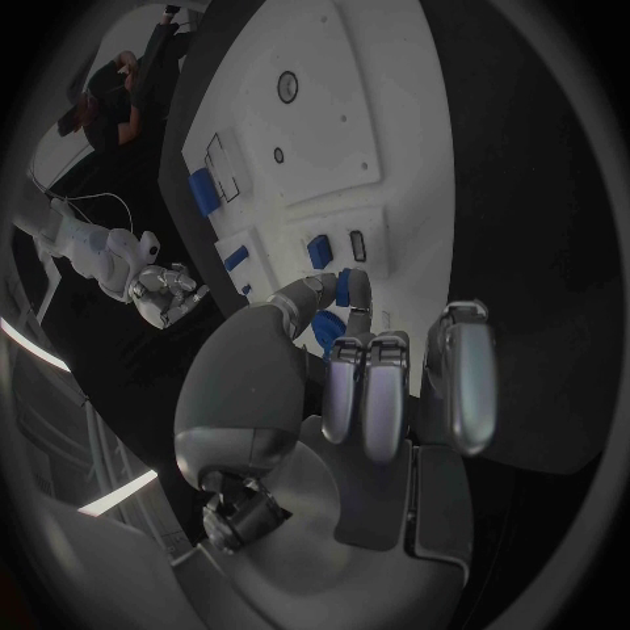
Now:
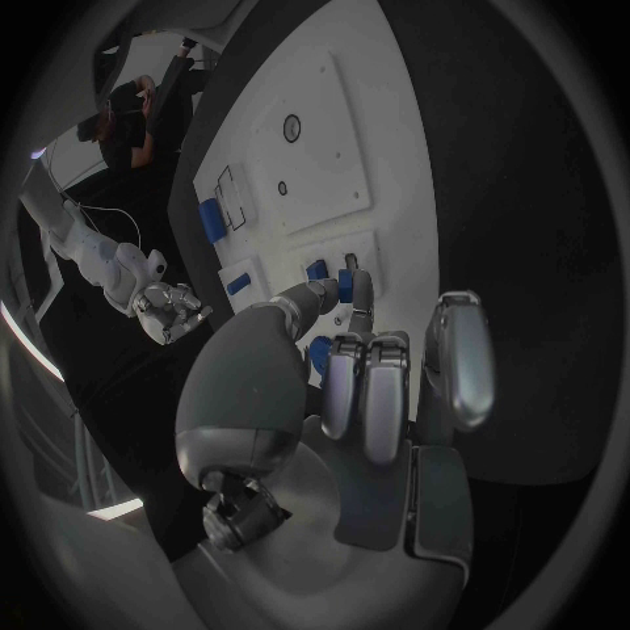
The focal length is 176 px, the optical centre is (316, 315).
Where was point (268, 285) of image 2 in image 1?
[267, 258]
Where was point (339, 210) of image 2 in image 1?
[344, 182]
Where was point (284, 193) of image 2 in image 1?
[280, 161]
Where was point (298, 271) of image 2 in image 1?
[299, 245]
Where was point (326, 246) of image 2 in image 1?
[329, 220]
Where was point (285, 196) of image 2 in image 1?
[282, 164]
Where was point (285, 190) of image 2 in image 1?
[282, 158]
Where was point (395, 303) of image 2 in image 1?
[403, 285]
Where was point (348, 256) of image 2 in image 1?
[353, 233]
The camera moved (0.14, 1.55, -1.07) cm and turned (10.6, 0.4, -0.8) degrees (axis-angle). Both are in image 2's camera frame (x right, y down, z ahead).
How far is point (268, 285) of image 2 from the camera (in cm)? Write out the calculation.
Match in image 1: (267, 258)
Lens distortion: too large to triangulate
Depth by eye ≈ 26.8 cm
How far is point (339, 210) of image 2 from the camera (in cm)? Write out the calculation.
Match in image 1: (344, 182)
Lens distortion: too large to triangulate
Depth by eye ≈ 14.4 cm
